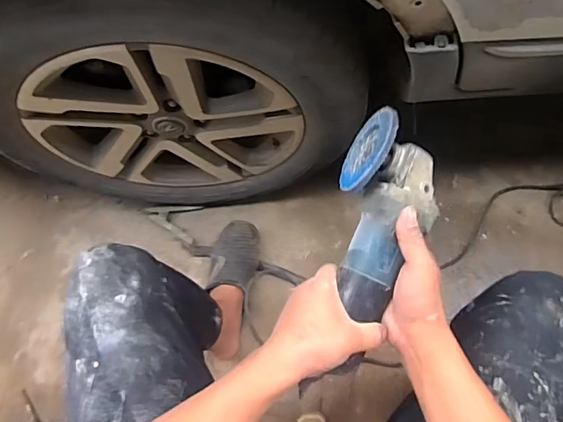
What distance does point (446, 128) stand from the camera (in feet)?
4.097

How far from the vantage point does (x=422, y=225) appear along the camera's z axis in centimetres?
52.0

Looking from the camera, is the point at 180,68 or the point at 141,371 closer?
the point at 141,371

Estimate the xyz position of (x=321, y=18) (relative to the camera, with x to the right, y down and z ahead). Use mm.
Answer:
(55, -267, 667)

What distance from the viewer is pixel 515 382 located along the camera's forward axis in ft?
1.700

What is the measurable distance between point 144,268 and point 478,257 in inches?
32.64

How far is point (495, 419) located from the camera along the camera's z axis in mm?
443

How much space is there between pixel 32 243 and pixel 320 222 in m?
0.712

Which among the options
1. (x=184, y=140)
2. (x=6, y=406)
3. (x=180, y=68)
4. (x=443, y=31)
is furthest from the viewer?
(x=6, y=406)

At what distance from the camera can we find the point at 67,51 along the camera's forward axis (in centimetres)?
65.0

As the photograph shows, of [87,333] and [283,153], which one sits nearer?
[87,333]

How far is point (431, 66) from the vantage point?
26.66 inches

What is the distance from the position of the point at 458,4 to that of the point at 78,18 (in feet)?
1.511

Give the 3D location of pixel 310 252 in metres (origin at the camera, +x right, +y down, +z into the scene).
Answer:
(0.071, 0.102, 1.176)

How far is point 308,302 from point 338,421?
2.061ft

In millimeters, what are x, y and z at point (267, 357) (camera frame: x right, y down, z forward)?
(-13, 141, 465)

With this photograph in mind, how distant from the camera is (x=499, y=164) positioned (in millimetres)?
1259

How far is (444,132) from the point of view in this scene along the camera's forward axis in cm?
125.0

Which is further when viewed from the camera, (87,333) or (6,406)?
(6,406)

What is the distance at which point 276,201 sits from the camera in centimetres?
122.3

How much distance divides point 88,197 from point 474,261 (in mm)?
972

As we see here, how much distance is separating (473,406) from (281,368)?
184 mm

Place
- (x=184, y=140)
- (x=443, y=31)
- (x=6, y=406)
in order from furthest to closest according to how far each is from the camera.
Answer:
(x=6, y=406) → (x=184, y=140) → (x=443, y=31)
